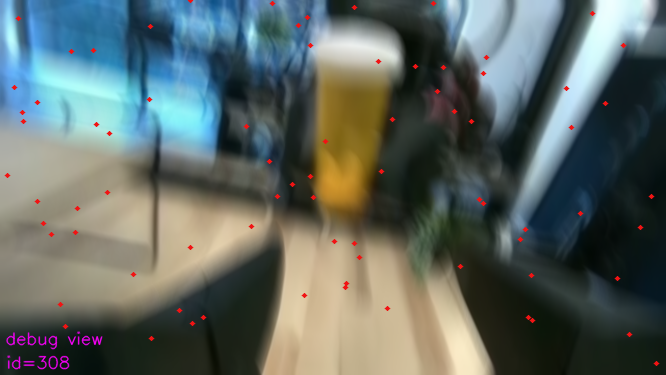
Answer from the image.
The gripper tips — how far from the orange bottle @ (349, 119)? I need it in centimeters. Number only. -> 4.2
